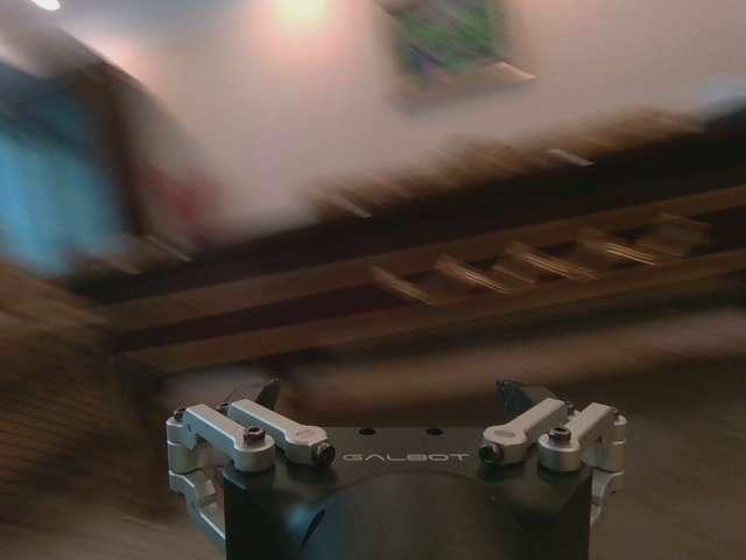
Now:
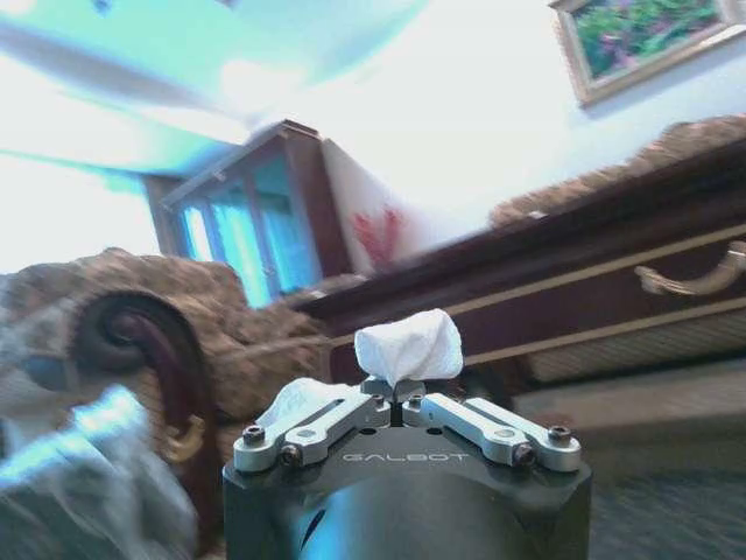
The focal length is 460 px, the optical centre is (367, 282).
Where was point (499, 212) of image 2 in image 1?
[321, 202]
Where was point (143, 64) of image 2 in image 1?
out of view
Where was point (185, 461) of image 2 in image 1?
out of view
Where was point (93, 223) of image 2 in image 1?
out of view
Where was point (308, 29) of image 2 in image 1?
out of view
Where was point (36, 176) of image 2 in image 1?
out of view
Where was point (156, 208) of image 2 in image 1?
out of view
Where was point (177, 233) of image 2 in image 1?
out of view
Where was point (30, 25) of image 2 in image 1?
out of view
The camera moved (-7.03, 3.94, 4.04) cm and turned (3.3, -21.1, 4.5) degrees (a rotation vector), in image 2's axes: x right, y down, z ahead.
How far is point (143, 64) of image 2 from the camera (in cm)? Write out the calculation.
Same point in image 1: out of view, so can't triangulate
Estimated depth ≈ 307.8 cm
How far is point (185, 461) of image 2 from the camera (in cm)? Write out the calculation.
Same point in image 1: out of view, so can't triangulate
Estimated depth ≈ 108.5 cm
